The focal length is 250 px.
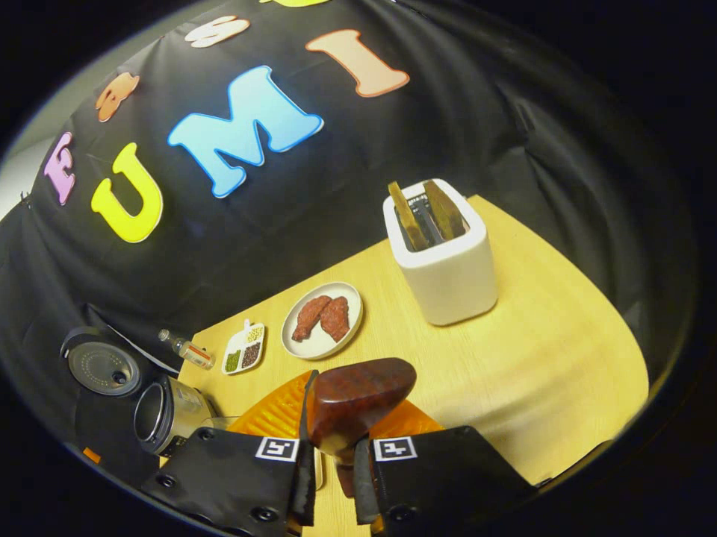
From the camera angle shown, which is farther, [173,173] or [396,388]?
[173,173]

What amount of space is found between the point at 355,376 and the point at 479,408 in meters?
0.27

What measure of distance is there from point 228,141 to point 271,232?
1.029 ft

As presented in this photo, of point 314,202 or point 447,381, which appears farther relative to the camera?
point 314,202

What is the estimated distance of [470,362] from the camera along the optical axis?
286mm

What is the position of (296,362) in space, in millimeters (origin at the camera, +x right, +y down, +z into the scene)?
(-126, 221, 451)

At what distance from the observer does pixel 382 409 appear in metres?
0.07

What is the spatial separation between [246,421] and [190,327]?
96.2 centimetres

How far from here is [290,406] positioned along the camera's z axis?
3.61 inches

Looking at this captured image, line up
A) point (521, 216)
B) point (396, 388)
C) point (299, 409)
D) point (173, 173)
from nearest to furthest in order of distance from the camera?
point (396, 388)
point (299, 409)
point (173, 173)
point (521, 216)

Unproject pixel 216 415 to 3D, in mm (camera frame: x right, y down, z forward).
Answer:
(-338, 414, 407)

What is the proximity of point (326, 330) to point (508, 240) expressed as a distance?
1.374 ft

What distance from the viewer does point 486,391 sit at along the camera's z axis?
9.38 inches

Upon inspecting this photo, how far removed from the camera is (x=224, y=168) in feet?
1.62

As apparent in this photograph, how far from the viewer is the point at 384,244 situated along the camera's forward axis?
0.62 m

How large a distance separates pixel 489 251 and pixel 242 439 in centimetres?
30.5

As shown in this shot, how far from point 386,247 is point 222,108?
1.996ft

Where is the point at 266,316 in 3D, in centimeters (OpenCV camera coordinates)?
(-26.4, 15.8, 64.2)

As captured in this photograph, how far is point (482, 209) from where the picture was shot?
0.52 metres

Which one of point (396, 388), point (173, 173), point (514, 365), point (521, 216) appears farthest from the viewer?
point (521, 216)

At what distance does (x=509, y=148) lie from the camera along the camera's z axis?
0.53 meters

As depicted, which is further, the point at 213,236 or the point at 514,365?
the point at 213,236

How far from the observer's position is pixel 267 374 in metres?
0.46
